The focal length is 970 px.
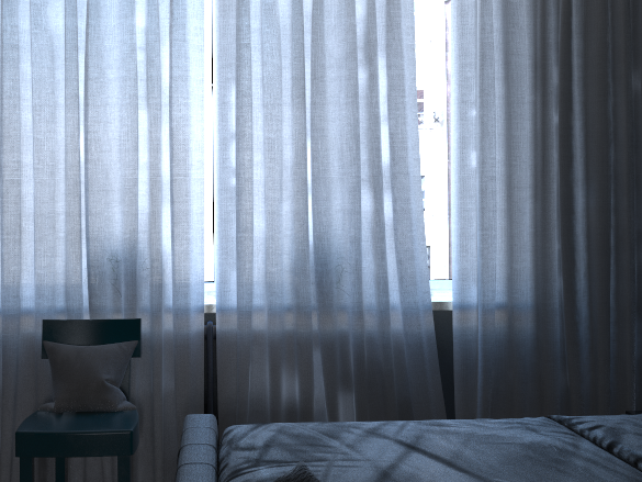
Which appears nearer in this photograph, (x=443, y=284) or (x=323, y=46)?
(x=323, y=46)

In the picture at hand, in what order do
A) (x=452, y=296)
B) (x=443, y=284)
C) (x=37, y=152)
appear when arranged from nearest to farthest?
(x=37, y=152) → (x=452, y=296) → (x=443, y=284)

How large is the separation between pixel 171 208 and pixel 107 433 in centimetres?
101

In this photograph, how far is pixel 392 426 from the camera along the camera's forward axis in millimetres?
3051

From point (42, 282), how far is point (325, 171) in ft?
4.17

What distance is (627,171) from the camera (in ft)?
13.8

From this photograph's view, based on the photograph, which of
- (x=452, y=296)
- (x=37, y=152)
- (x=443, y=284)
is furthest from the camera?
(x=443, y=284)

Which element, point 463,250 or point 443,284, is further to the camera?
point 443,284

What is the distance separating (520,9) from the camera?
4.15 meters

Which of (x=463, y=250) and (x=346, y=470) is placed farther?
(x=463, y=250)

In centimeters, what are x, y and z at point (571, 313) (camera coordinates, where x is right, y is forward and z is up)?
(105, 423, -30)

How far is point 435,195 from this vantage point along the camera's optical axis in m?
4.62

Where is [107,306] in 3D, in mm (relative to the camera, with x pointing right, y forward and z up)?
(-896, 4041, -276)

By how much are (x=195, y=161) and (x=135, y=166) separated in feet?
0.84

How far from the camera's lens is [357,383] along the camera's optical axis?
4127 millimetres

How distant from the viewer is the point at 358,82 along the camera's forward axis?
408 cm

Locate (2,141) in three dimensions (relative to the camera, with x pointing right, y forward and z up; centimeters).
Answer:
(-132, 394, 41)

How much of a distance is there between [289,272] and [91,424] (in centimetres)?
106

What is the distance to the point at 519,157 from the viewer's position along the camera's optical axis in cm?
418

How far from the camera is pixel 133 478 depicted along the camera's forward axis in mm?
4075

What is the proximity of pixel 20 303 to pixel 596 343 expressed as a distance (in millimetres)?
2446

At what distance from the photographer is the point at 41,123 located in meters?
3.96

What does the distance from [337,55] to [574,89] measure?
1.02m
